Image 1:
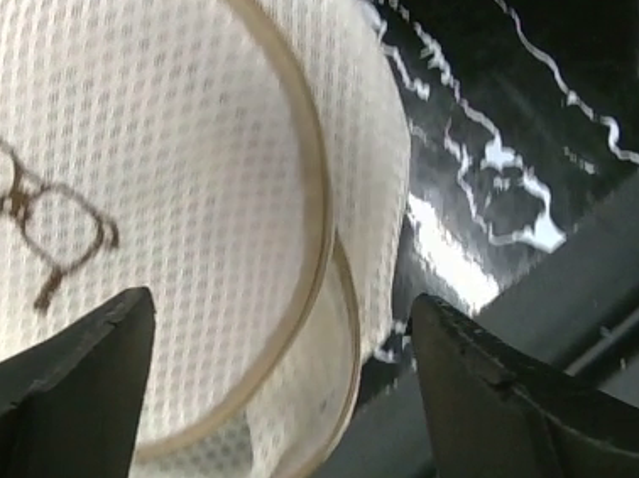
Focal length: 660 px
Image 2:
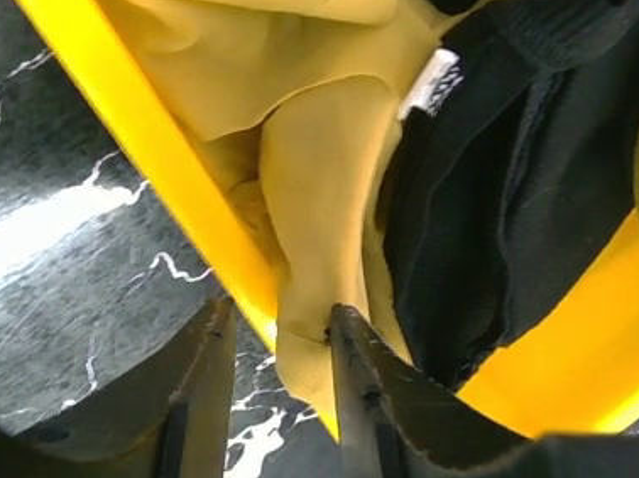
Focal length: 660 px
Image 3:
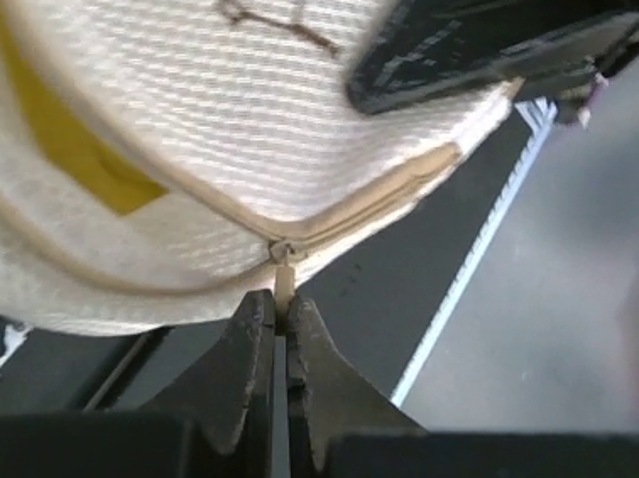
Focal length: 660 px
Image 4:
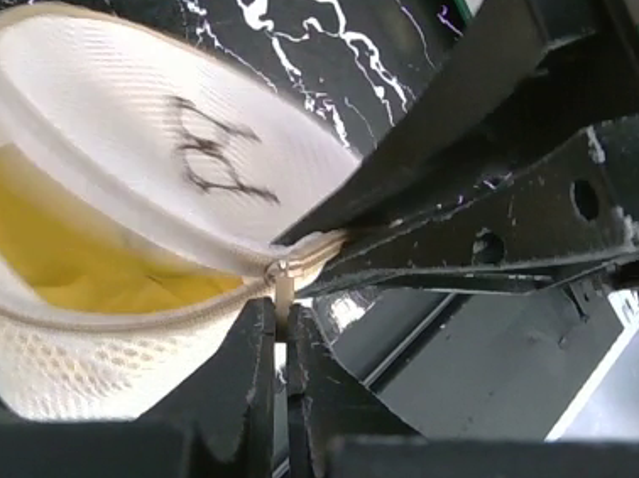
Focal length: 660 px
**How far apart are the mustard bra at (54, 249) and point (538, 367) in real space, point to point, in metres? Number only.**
0.373

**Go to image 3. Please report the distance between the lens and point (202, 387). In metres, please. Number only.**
0.092

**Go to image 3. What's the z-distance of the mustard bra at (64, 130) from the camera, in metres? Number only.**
0.158

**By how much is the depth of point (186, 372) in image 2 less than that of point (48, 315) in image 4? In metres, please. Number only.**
0.074

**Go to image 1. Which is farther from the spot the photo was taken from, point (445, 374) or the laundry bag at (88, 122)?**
laundry bag at (88, 122)

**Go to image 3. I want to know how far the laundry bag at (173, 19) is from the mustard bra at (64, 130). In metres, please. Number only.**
0.038

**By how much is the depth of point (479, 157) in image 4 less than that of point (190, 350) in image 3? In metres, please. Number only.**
0.117

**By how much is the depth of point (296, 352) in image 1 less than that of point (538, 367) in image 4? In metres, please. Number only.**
0.278

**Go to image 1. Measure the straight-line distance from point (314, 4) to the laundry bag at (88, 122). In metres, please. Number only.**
0.069

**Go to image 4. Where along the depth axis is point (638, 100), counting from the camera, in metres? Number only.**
0.116

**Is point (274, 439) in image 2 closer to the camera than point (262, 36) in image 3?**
no

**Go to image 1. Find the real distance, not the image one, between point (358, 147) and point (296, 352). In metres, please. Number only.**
0.060

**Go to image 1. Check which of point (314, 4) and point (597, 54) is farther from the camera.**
point (597, 54)

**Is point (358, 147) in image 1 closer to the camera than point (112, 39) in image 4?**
yes

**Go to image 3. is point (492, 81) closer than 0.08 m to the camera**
no

